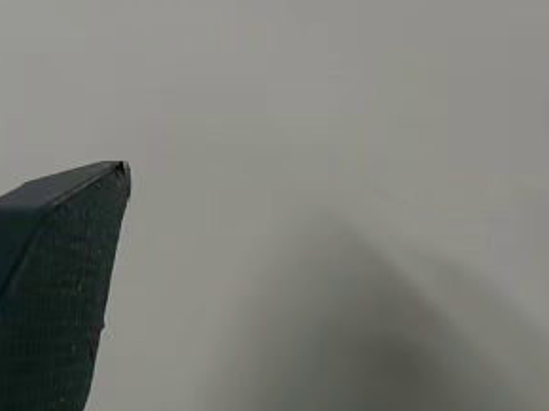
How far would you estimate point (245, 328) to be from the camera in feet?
0.44

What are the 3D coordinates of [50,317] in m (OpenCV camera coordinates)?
(-0.022, 0.011, 0.076)

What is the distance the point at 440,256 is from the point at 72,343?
0.266 ft

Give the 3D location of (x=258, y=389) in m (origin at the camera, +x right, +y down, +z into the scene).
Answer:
(-0.002, 0.030, 0.124)

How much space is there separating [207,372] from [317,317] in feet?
0.07

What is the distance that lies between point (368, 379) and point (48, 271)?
2.57 inches

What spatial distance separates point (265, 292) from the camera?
14.1cm

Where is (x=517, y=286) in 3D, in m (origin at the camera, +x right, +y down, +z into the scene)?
(0.044, 0.015, 0.135)

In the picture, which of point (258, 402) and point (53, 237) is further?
point (258, 402)

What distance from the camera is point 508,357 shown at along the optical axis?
0.403ft

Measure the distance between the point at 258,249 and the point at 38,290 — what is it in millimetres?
80

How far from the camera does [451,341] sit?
12.7 centimetres

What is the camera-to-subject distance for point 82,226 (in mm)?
87

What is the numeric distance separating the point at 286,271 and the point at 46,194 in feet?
0.23

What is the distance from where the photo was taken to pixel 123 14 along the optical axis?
250 millimetres

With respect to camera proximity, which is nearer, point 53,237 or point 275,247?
point 53,237

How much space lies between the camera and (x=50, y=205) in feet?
0.26

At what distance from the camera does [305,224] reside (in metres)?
0.15

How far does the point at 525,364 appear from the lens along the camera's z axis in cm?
12.1
